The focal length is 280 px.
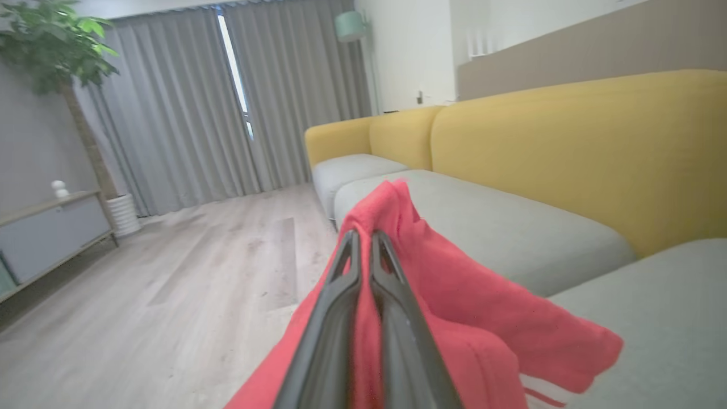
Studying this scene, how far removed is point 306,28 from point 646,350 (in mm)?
3664

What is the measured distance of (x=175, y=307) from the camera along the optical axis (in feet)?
4.094

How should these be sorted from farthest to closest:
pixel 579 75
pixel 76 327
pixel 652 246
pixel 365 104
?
pixel 365 104 → pixel 76 327 → pixel 579 75 → pixel 652 246

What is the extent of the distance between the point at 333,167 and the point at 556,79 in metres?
1.412

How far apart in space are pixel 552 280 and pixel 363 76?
3.325m

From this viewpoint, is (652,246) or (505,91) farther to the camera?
(505,91)

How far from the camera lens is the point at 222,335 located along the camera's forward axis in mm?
1020

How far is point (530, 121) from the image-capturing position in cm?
90.1

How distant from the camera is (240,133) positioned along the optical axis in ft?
10.307

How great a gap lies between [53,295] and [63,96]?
1713 mm

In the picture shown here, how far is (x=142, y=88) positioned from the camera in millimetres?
2774

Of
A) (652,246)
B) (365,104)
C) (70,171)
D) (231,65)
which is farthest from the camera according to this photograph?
(365,104)

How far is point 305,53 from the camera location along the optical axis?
3.092 m

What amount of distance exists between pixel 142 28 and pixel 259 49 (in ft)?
3.713

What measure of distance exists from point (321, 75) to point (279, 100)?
0.566 meters

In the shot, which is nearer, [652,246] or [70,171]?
[652,246]

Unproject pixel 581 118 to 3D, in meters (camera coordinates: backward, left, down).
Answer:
(-0.737, -0.593, -0.273)

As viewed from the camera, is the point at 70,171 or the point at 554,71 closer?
the point at 554,71

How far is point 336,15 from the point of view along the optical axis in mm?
3063

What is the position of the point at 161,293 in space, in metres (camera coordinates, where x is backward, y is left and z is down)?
(-1.379, 1.023, 0.384)

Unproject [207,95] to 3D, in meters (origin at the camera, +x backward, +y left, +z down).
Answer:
(-2.956, 1.696, -1.328)

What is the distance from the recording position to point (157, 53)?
2.730 m

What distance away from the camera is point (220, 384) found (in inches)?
32.18
